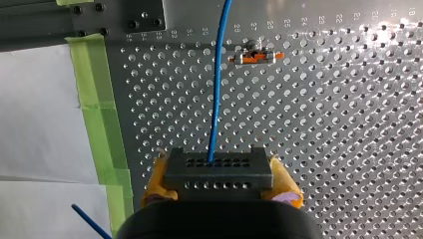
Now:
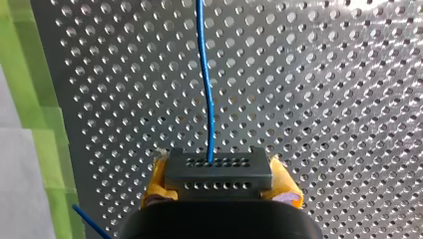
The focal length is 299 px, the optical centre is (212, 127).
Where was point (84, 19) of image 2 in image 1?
[151, 108]
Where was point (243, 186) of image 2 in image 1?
moved
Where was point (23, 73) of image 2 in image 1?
[104, 144]
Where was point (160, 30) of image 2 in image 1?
[205, 115]
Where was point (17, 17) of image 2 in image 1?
[103, 106]
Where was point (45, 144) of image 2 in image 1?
[115, 196]
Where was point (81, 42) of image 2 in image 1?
[148, 123]
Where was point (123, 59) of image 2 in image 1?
[177, 135]
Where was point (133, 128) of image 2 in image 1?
hidden
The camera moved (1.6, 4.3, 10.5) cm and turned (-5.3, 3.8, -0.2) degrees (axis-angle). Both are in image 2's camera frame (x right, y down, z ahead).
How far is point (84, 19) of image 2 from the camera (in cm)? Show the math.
Match in image 1: (151, 108)
Lens distortion: small
With the camera's turn undone = (151, 108) rotated by (5.3, -3.8, 0.2) degrees = (129, 79)
Shift in y = 79 - 19 = 60 px
Pixels from centre = 79 - 127 = -48 px
Depth = (focal length · move down - pixels from centre · move ahead) / shift = (299 · 4.3 - (-48) · 10.5) / 60 = (1285.7 - (-504)) / 60 = 1789.7 / 60 = 29.8 cm
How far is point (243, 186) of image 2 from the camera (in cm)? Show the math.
Match in image 1: it moved, so can't triangulate
Depth by eye ≈ 11.7 cm
